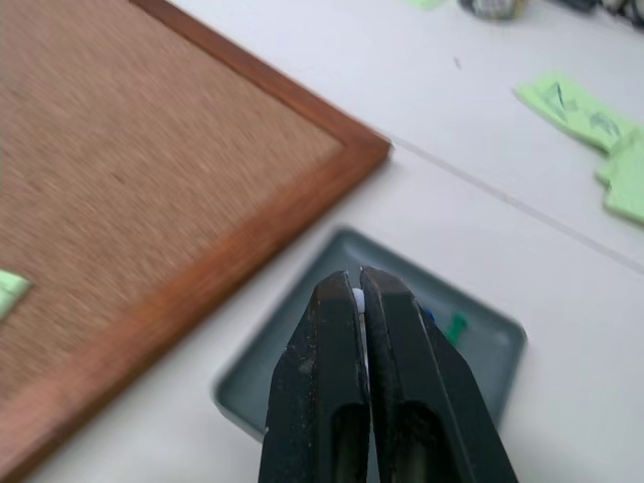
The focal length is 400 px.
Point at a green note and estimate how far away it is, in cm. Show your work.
Position in the image: (553, 96)
Endpoints: (533, 82), (619, 140)
Size in pixels = sqrt((619 - 533)^2 + (140 - 82)^2) = 104 px
Actual size ≈ 7.2 cm
Depth = focal length * actual size / size in pixels = 400 * 7.2 / 104 = 27.7 cm
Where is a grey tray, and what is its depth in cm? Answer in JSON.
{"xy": [490, 344], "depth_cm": 16.4}
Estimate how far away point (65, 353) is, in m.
0.132
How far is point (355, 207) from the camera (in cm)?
20.0
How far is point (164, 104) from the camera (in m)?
0.206
